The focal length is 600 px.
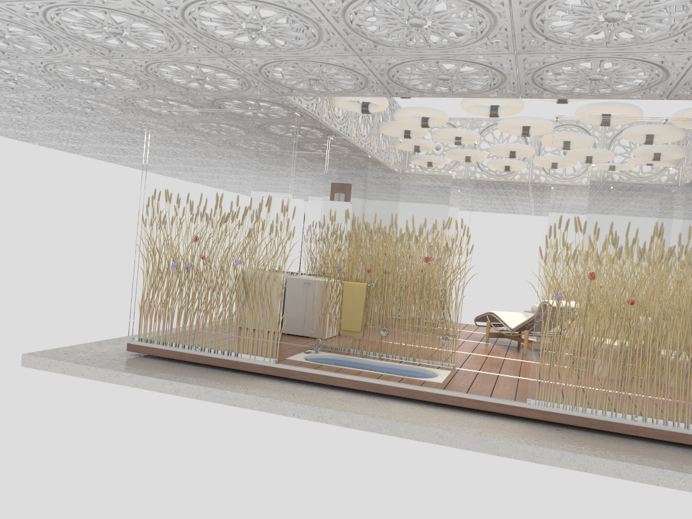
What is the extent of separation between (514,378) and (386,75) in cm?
354

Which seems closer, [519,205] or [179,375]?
[179,375]

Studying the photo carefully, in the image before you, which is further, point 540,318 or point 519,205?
point 519,205

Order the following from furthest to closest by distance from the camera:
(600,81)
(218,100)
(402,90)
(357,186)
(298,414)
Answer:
(357,186), (218,100), (402,90), (298,414), (600,81)

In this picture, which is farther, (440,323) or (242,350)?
(440,323)

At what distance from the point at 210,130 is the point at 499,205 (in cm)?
1120

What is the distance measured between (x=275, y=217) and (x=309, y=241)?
2.55 m

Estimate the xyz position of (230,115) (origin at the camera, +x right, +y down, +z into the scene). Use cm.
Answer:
(-122, -152, 635)

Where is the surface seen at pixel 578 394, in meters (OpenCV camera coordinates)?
(2.05, 1.19, 5.27)

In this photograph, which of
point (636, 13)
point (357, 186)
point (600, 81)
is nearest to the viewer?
point (636, 13)

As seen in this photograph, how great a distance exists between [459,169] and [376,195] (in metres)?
1.01

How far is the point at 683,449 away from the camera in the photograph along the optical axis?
5.04 m

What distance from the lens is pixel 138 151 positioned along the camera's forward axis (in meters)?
11.9

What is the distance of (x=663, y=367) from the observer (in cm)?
507

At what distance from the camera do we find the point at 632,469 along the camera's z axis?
452 cm

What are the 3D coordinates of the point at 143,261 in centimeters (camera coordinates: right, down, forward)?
(-225, 3, 667)

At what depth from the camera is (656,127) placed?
5.11 m

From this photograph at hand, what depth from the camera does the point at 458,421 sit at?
5.26 metres

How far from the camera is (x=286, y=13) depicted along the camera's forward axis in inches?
160

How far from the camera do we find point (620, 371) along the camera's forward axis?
5.17 metres

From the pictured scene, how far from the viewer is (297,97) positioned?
6.73m

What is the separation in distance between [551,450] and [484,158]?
6489mm

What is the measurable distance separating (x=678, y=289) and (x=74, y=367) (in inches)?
226
